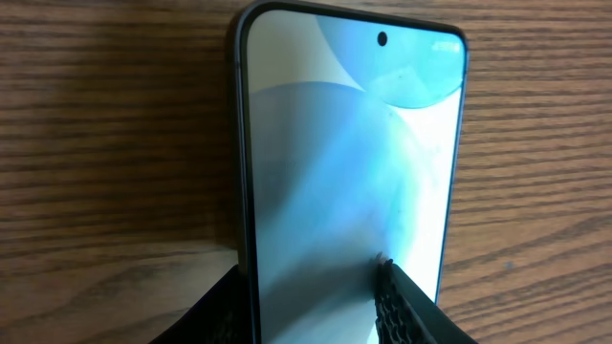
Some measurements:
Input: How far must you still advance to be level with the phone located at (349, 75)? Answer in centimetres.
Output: 0.8
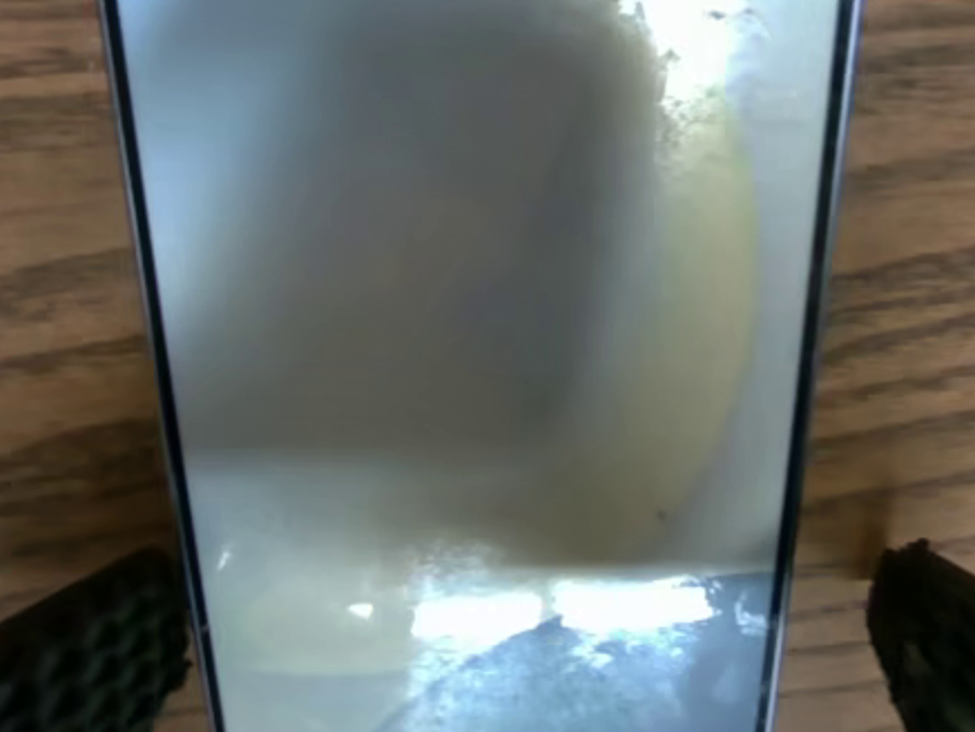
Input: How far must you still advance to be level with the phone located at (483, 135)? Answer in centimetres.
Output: 1.3
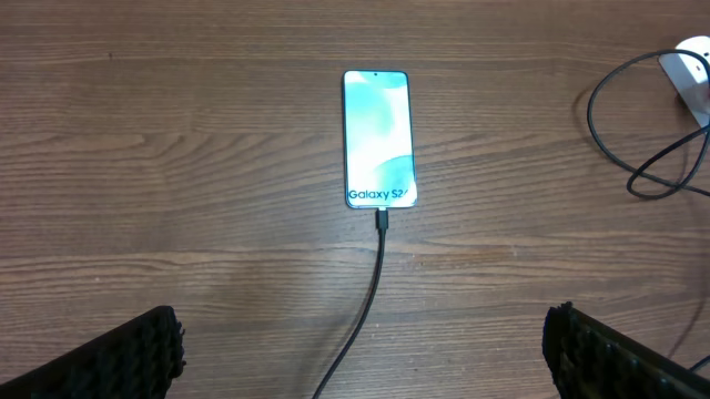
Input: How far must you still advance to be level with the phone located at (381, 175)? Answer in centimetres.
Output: 28.9
